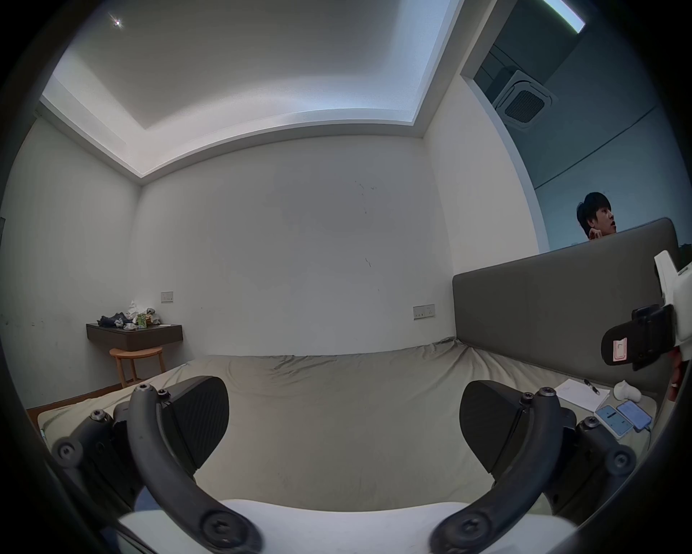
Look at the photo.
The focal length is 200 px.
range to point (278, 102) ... 1.40 m.
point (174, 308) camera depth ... 1.40 m.
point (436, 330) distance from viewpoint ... 1.45 m.
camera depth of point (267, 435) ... 0.48 m.
